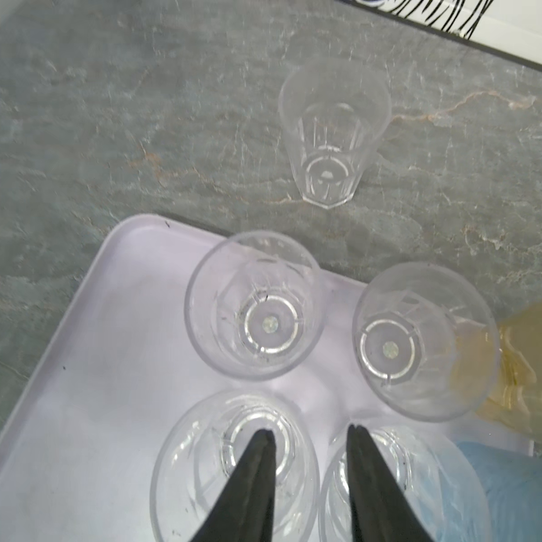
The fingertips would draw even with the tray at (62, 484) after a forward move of 0.075 metres.
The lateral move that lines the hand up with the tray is 0.183 metres to the left.
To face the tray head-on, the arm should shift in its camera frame down.
